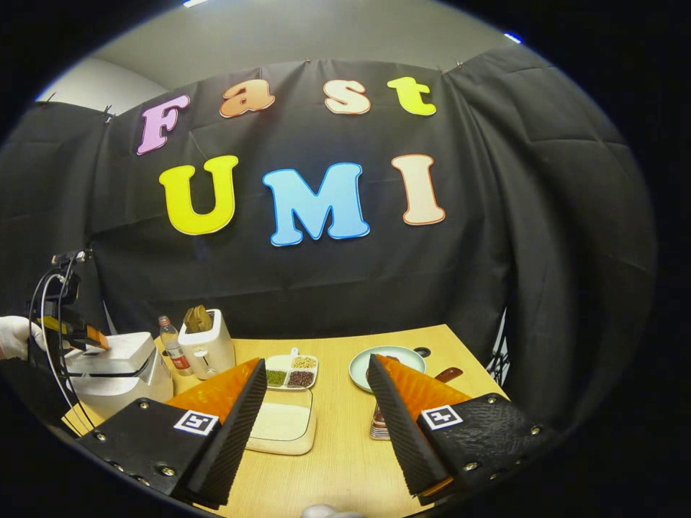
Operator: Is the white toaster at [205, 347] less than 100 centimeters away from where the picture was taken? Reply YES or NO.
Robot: YES
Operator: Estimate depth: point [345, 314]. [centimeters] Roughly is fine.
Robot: 81 centimeters
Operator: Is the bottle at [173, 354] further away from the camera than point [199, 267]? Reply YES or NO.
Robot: NO
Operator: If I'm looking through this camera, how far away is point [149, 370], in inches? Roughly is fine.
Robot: 11 inches
